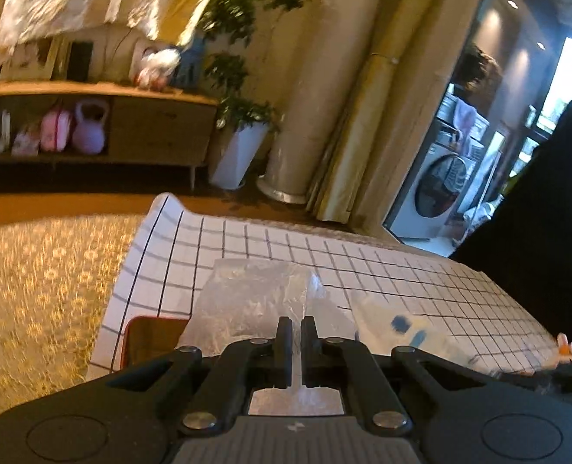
Question: How far away does the surface at (300,248) sit from the point where this was shot?
Answer: 0.56 metres

Question: What's the range from the camera to the surface at (70,41)?
Answer: 1.14 metres

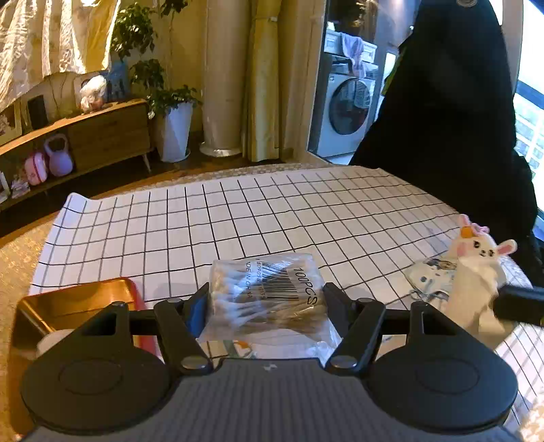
Question: How far away does the surface at (71,270) sit from the point where this was shot?
Answer: 0.31 metres

Question: What's the range from the camera to the surface at (94,292)?
Answer: 0.24 metres

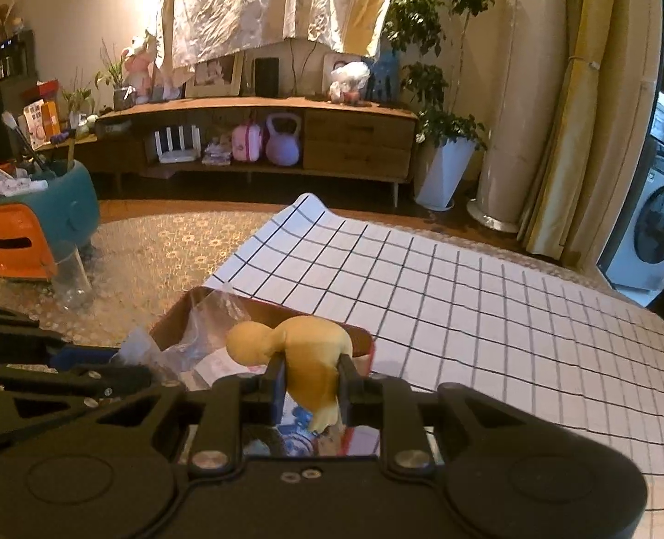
Question: How far away does the surface at (511,379) sit from the point where this was shot?
Answer: 0.32 metres

Question: What's the range from the camera to the surface at (26,195)?
Answer: 0.30 metres

